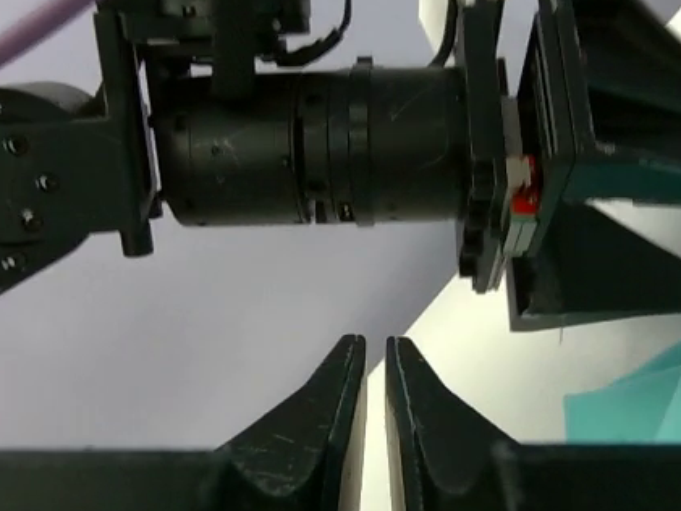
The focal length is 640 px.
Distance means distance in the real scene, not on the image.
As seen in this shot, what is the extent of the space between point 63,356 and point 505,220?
1.414 ft

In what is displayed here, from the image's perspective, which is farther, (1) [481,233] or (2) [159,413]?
(2) [159,413]

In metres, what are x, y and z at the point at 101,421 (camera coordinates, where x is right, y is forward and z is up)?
(-0.200, 0.549, -0.139)

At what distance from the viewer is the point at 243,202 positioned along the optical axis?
0.210 meters

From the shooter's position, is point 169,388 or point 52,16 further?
point 169,388

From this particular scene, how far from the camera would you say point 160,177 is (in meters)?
0.210

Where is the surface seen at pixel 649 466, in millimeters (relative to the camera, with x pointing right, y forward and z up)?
(16, 33, -11)

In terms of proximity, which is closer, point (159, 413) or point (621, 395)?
point (621, 395)

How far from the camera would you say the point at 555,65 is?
160 millimetres

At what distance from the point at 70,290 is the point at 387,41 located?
29.7 centimetres

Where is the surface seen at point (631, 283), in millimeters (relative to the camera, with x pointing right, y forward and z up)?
(111, 239, -11)

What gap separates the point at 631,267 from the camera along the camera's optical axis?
0.241m

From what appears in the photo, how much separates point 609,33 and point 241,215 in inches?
4.86

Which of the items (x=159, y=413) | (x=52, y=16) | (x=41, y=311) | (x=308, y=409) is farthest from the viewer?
(x=159, y=413)

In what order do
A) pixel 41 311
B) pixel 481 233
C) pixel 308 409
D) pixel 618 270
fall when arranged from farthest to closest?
pixel 41 311, pixel 618 270, pixel 481 233, pixel 308 409

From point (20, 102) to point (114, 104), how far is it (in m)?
0.026

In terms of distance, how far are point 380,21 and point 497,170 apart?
0.302 m

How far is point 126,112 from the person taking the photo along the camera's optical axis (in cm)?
19.5

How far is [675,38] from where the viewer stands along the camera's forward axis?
0.166 meters

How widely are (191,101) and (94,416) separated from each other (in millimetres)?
416

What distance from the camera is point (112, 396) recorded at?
0.540 metres

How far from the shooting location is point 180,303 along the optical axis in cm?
51.1

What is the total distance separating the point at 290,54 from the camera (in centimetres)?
20.9
